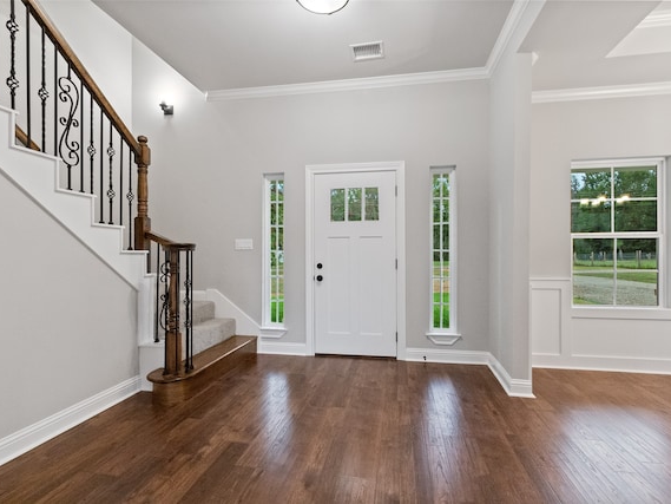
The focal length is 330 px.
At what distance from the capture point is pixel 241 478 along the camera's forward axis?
169cm

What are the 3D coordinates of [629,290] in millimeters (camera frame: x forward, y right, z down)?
(3273, 2948, 391)

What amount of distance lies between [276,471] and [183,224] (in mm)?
3136

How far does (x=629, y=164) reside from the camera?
3.28 metres

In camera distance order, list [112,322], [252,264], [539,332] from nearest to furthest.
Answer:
[112,322] < [539,332] < [252,264]

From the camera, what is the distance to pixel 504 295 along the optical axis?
2.93 m

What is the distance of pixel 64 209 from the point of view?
219 centimetres

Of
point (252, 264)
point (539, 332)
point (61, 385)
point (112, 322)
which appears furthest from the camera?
point (252, 264)

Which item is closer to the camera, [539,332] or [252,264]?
[539,332]

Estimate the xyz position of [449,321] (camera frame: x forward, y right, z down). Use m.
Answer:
(3.57, 1.24, 0.75)

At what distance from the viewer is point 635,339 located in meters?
3.18

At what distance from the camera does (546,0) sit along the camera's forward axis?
6.70 feet

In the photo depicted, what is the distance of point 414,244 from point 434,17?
202 cm

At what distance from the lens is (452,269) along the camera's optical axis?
11.7 ft

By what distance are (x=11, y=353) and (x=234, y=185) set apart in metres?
2.52

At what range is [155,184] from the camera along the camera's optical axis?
412 cm

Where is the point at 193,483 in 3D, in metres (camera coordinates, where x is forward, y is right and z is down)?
(1.66, -0.70, 1.14)

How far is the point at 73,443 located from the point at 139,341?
0.90m

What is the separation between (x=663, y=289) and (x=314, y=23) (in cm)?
410

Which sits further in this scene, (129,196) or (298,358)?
(298,358)

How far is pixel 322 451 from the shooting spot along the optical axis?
6.30 ft

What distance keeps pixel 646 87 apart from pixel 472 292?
101 inches

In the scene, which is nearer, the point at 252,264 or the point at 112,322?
the point at 112,322
